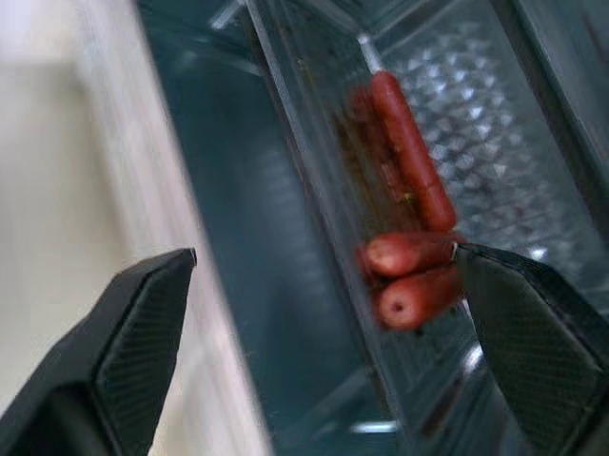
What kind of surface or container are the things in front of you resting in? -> A dark, shiny tray-like container
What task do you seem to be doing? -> I seem to be reaching in to pick up or place a sausage.
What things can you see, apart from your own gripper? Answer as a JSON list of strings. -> ["reddish sausages", "dark shiny tray-like container", "bumpy silvery surface", "pale surface"]
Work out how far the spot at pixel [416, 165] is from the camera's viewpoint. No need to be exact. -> 230 millimetres
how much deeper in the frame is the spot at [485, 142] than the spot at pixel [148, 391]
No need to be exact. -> 201 millimetres
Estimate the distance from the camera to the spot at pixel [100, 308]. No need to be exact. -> 67 millimetres
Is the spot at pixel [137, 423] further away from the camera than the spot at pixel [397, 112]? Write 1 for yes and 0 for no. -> 0
